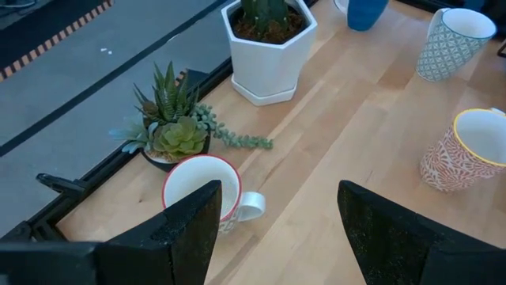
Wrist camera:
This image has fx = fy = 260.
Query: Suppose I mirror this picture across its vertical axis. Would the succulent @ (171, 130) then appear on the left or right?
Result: Right.
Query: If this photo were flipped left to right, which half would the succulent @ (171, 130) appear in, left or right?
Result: Right.
